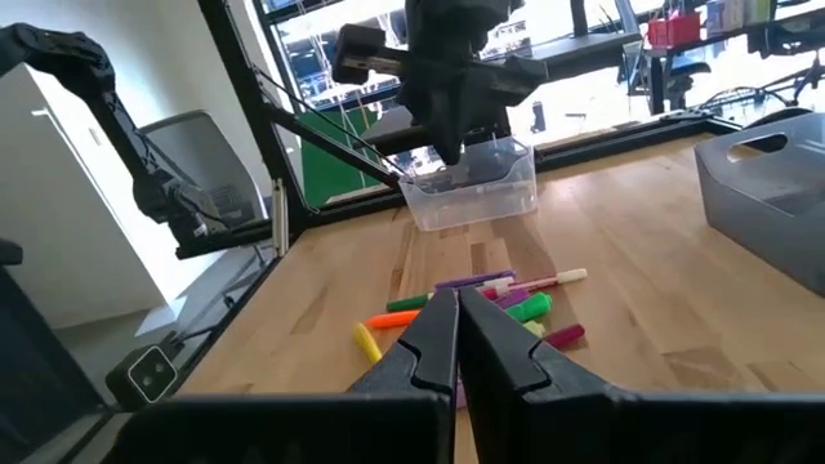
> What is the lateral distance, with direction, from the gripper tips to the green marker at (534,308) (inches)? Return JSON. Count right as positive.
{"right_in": 3.6}
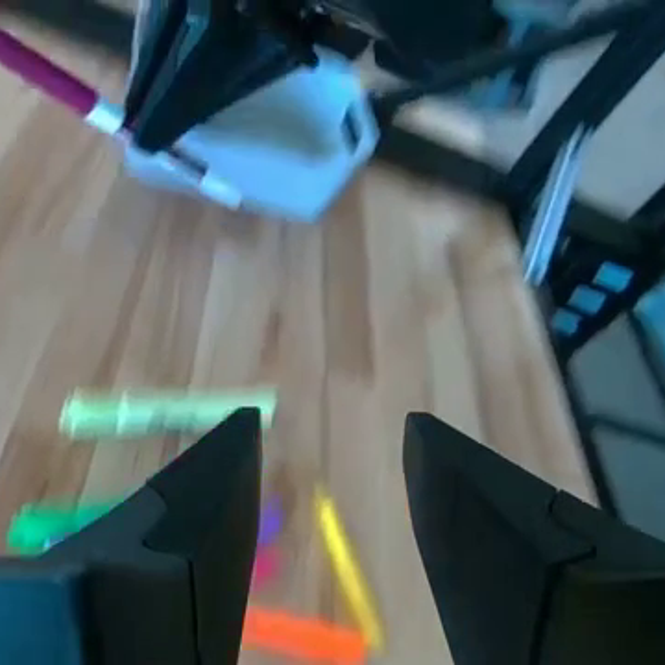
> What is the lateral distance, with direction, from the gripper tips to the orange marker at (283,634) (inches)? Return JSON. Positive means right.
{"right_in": -0.6}
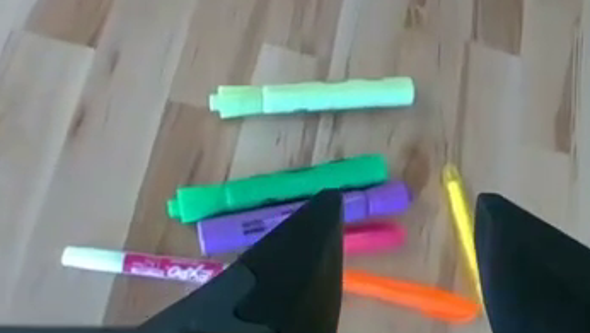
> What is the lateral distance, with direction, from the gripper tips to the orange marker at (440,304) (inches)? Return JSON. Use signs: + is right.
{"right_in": 1.2}
